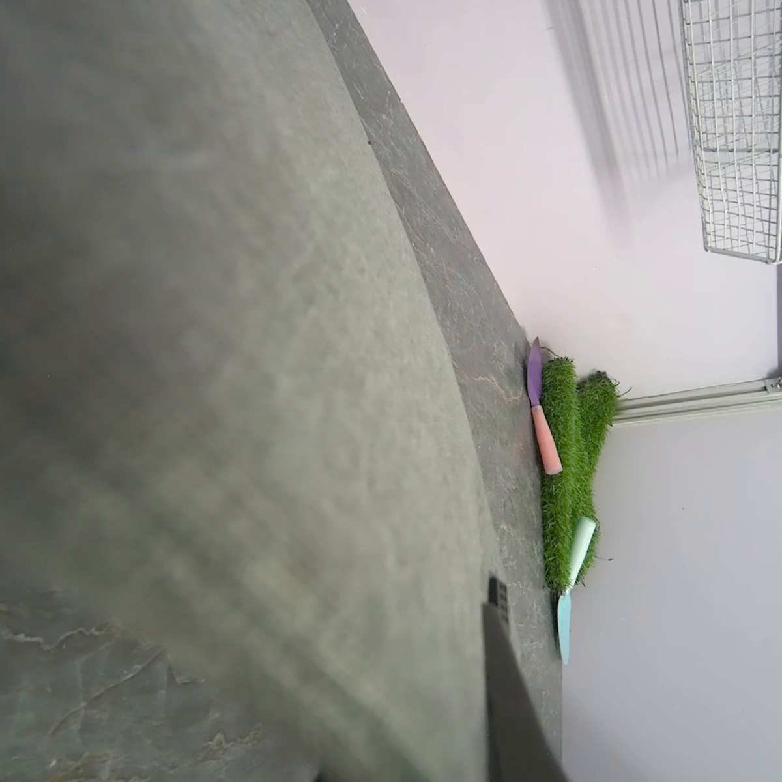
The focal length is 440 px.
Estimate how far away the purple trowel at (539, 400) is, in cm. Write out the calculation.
Real size ≈ 18.9 cm
Edges: (530, 351), (553, 474)
Apparent size = √((553 - 530)² + (474 - 351)²) = 125 px
Distance = focal length × real size / apparent size = 440 × 18.9 / 125 = 66.5 cm
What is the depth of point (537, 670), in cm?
56.9
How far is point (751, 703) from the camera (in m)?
0.594
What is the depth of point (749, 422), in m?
0.766
